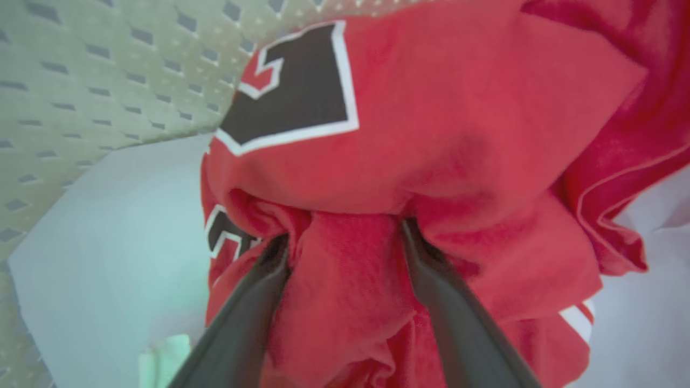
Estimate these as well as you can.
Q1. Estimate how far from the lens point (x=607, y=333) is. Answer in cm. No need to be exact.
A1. ~12 cm.

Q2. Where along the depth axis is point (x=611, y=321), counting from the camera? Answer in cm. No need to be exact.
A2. ~12 cm.

